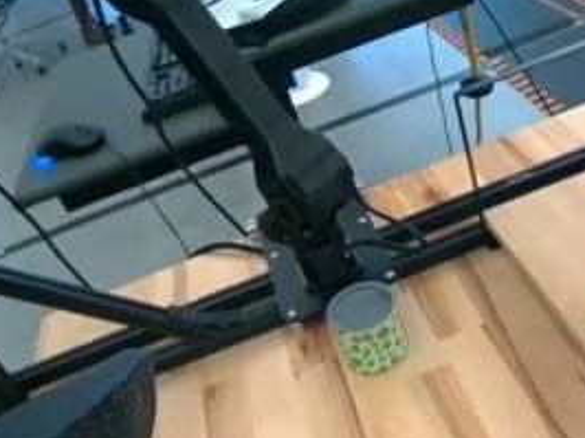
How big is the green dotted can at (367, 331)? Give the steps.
True span ~ 8.5 cm
Opposite edges: (354, 284), (380, 373)
Apparent span = sqrt((380 - 354)**2 + (373 - 284)**2) = 93 px
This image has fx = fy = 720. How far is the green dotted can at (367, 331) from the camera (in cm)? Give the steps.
Distance = focal length * true span / apparent span = 720 * 8.5 / 93 = 65.8 cm
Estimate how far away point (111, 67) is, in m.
1.309
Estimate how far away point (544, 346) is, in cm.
62.1
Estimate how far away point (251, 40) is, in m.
0.984
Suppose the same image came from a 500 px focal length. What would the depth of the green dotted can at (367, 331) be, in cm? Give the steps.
Distance = focal length * true span / apparent span = 500 * 8.5 / 93 = 45.7 cm
